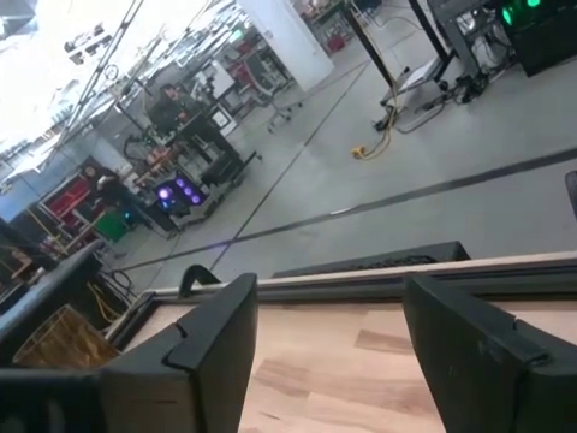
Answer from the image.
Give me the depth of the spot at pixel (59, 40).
407 centimetres.
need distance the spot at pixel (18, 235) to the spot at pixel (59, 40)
362 centimetres.
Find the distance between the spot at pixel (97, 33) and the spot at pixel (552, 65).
430 centimetres.
